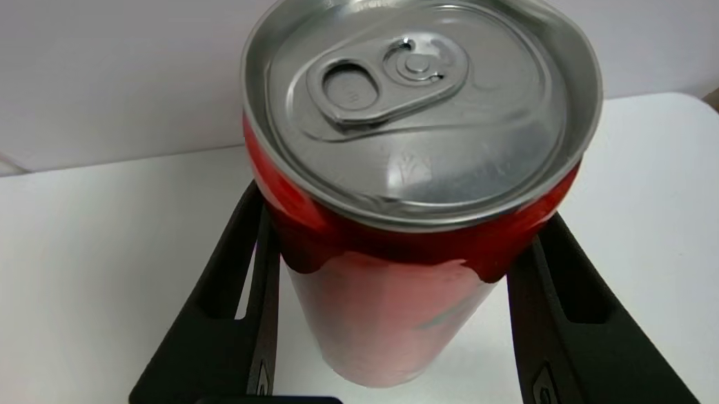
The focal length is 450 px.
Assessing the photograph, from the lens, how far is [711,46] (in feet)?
0.780

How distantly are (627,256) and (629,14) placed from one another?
0.420 feet

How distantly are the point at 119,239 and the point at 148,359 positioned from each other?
0.212 ft

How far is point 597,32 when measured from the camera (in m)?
0.208

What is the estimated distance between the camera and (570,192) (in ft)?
0.861

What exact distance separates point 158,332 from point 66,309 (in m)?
0.048

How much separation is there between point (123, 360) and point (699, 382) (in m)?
0.287

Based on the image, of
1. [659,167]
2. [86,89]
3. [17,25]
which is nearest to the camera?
[17,25]

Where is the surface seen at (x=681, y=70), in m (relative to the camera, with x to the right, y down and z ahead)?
(0.183, -0.075, 0.259)

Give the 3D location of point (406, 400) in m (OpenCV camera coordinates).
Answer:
(0.022, 0.096, 0.216)

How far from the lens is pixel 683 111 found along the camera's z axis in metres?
0.289

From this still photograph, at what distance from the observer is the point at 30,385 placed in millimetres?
205

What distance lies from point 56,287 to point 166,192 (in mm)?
72

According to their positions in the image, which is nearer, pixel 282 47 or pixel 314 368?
pixel 282 47

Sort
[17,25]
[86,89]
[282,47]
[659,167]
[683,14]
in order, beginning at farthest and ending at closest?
[659,167] > [683,14] > [86,89] > [17,25] > [282,47]

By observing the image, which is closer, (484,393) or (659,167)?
(484,393)

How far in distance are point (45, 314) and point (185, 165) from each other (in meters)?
0.101

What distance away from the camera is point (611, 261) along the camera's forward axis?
25.0cm

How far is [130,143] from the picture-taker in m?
0.227

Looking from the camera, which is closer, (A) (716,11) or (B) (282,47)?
(B) (282,47)

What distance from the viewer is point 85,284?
224 mm

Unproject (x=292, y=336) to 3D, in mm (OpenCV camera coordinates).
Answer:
(-33, 67, 223)

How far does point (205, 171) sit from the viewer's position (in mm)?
249
